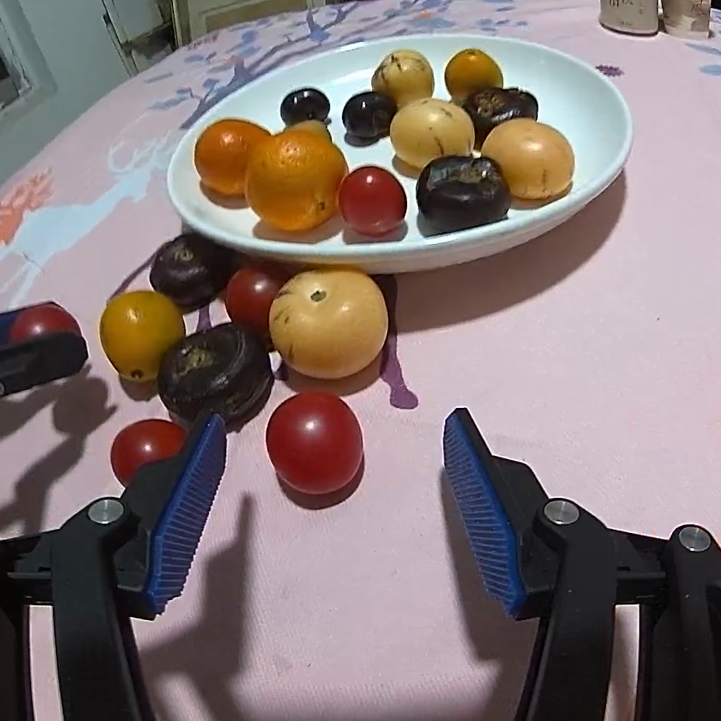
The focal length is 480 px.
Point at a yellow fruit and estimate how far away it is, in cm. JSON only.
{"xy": [141, 324], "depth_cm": 17.5}
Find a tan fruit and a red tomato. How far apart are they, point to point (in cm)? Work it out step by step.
Tan fruit: at (326, 317), depth ≈ 15.6 cm
Red tomato: at (314, 440), depth ≈ 13.2 cm
Offset across the image ≈ 3.4 cm
Depth offset = 15.6 - 13.2 = 2.4 cm
Straight-line distance = √(offset across the image² + depth offset²) = √(3.4² + 2.4²) = 4.2 cm
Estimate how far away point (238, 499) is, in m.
0.147
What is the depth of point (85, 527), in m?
0.069
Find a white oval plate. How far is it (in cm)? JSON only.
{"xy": [581, 103], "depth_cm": 23.4}
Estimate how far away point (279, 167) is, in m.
0.195
